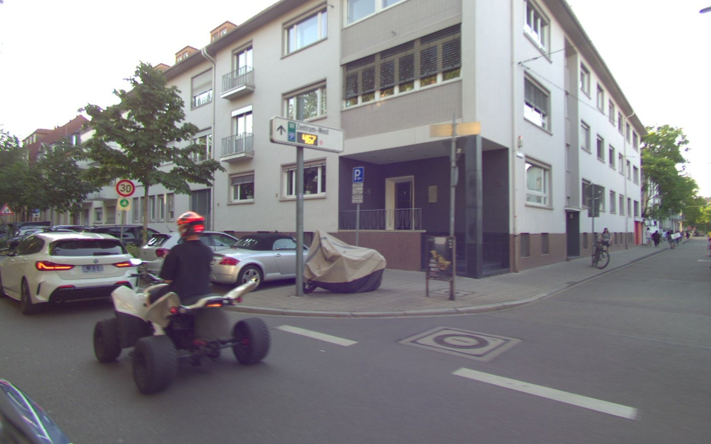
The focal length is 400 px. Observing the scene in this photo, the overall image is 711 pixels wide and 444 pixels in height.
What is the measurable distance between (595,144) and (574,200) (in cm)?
560

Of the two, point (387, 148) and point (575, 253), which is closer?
point (387, 148)

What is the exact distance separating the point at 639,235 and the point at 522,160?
31.7m

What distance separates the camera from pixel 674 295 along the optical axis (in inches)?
356

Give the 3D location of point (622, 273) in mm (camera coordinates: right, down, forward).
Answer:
(9271, 1744, 14036)

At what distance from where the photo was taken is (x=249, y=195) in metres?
19.2

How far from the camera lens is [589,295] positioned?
912 cm

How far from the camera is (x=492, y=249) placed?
13.5 meters

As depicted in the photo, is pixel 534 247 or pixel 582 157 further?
pixel 582 157

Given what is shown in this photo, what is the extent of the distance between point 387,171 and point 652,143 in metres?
54.7

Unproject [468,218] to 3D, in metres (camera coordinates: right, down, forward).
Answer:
(4.00, -0.14, 14.10)

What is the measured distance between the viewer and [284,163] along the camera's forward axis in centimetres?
1681

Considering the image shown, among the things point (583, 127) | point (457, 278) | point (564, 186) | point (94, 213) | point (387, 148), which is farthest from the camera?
point (94, 213)

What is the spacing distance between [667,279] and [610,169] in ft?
57.1

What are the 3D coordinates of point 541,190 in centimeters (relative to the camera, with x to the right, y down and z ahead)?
(771, -127, 1660)

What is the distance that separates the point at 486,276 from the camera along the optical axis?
11706 mm

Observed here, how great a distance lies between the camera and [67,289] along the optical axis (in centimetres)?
650

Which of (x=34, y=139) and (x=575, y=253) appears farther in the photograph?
(x=34, y=139)

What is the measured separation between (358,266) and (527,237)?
27.6ft

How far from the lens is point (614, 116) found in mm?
28578

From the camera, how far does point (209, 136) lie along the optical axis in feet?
70.1

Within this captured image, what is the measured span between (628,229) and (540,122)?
68.1 ft

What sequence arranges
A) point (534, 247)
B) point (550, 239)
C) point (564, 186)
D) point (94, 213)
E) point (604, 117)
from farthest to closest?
point (94, 213) > point (604, 117) > point (564, 186) > point (550, 239) > point (534, 247)
